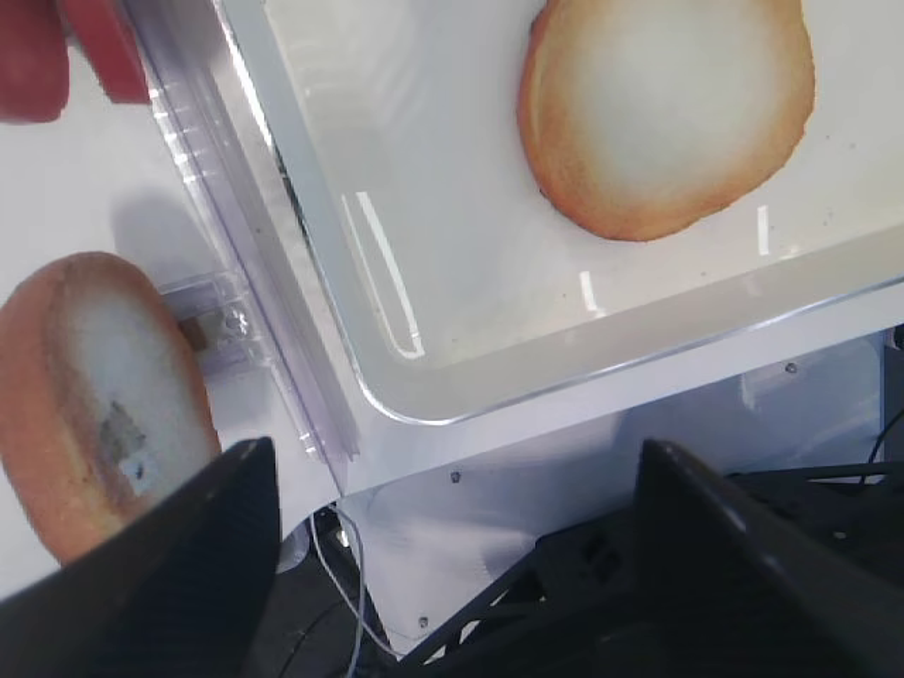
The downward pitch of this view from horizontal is 63 degrees.
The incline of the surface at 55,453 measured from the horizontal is 27 degrees.
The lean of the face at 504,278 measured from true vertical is 89 degrees.
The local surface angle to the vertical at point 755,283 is 23 degrees.
